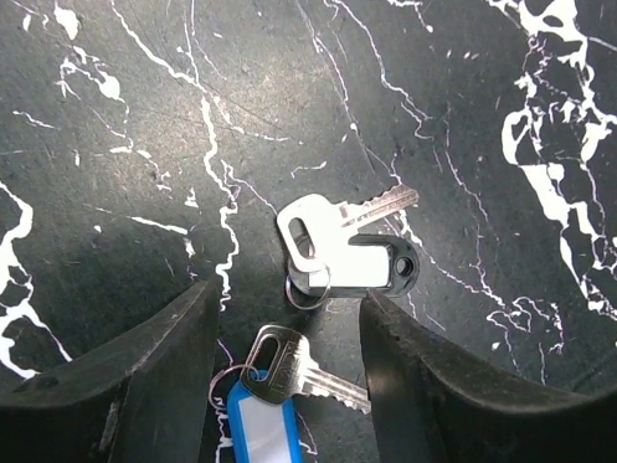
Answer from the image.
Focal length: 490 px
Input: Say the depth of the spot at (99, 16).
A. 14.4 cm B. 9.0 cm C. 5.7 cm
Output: A
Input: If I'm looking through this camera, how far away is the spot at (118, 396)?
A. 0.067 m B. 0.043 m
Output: A
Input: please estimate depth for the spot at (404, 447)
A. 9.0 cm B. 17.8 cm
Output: A
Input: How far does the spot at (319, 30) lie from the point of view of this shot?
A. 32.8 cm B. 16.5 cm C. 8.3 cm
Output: B
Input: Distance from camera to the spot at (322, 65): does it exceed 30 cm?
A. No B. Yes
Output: A
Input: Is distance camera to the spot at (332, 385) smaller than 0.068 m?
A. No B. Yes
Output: A
